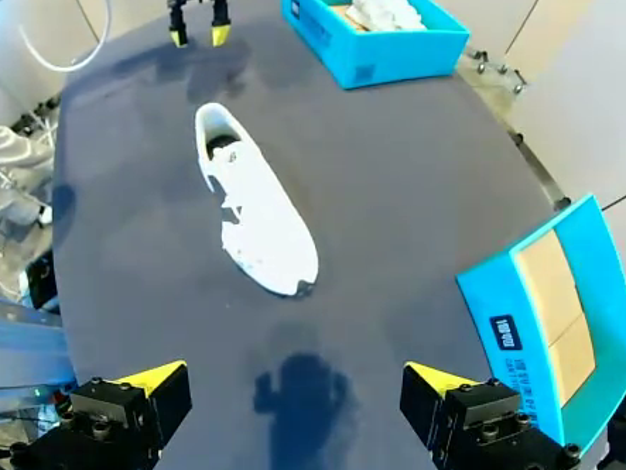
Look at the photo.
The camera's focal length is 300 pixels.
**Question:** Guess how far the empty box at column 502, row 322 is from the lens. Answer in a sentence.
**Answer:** The empty box at column 502, row 322 has a depth from the camera of 13.4 in.

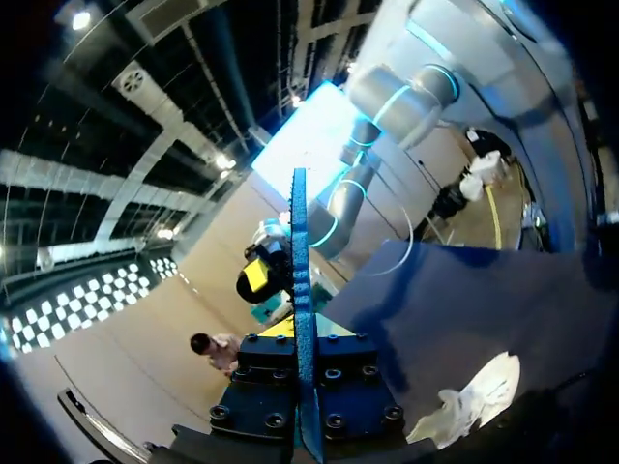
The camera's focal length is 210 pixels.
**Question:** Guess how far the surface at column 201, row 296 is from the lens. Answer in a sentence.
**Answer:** The surface at column 201, row 296 has a depth from the camera of 96.8 in.

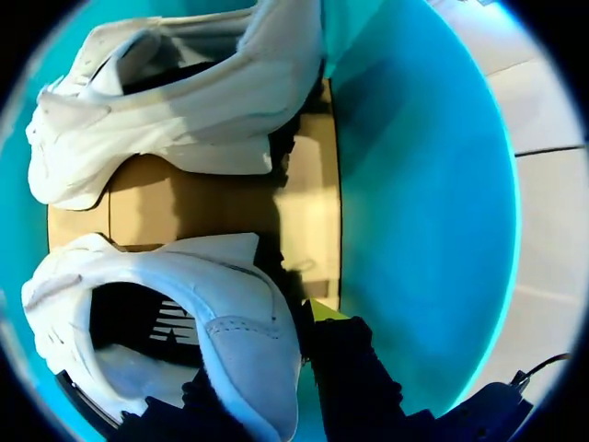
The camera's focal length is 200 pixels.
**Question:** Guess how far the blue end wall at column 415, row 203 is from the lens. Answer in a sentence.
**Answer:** The blue end wall at column 415, row 203 has a depth from the camera of 3.2 in.

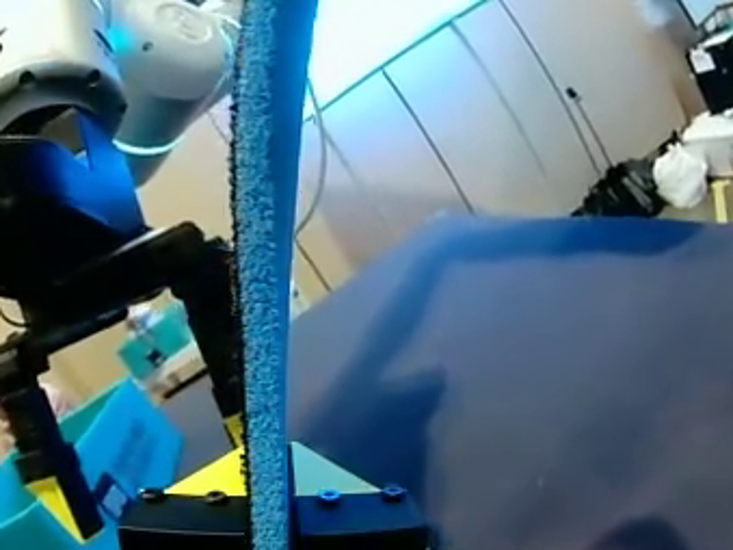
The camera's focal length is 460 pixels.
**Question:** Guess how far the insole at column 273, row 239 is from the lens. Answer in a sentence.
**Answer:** The insole at column 273, row 239 has a depth from the camera of 2.3 in.

